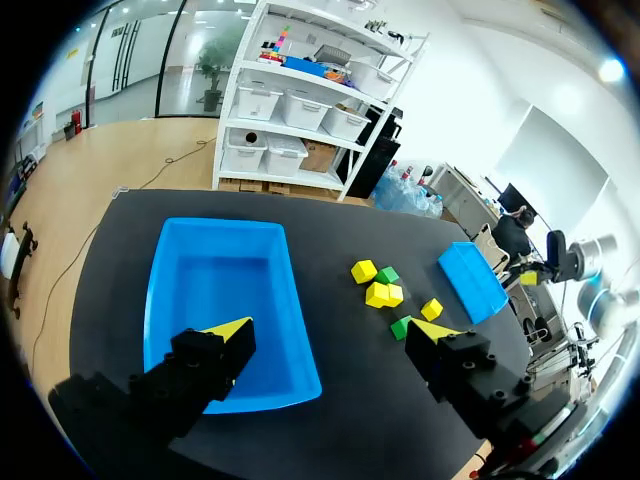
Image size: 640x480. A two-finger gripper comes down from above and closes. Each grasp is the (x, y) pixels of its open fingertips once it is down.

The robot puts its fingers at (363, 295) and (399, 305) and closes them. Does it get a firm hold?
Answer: Yes

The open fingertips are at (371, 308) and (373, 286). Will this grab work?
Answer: Yes

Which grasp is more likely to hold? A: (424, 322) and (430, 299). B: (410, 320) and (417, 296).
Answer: A

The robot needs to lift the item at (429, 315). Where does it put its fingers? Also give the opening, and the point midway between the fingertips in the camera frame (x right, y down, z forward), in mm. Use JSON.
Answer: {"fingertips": [[415, 300], [441, 318]], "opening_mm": 79, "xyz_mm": [207, 137, 392]}

